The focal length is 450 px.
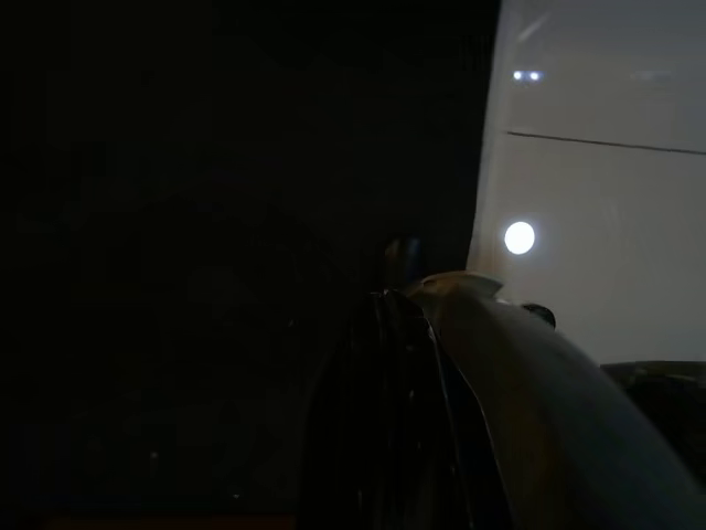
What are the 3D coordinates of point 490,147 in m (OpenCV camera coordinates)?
(0.190, -0.162, 0.635)

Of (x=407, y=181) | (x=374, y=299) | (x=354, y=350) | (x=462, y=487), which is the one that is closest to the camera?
(x=462, y=487)

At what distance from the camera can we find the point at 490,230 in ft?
2.154

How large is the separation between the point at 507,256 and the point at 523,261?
2.6cm

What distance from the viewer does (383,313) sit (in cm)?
9.4

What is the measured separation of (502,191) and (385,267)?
0.204 m

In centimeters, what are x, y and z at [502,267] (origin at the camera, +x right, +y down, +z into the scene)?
(21.8, 0.9, 66.8)

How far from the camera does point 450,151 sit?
2.060ft

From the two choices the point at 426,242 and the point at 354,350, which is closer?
the point at 354,350

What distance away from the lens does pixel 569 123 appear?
2.105 feet

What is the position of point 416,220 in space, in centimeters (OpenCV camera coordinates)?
(8.5, -5.9, 63.7)

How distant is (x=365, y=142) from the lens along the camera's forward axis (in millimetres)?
610

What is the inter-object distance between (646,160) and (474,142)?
27.3cm

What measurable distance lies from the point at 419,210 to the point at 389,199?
0.046m

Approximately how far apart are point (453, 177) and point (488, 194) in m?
0.059

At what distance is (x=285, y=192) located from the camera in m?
0.610

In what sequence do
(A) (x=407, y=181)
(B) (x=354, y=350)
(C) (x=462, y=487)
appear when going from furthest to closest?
(A) (x=407, y=181) → (B) (x=354, y=350) → (C) (x=462, y=487)

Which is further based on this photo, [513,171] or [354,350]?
[513,171]

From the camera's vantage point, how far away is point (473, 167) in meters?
0.637

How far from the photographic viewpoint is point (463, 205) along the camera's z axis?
2.114ft

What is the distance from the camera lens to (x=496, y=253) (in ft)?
2.177

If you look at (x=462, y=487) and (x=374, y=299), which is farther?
(x=374, y=299)

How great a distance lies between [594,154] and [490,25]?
239 mm
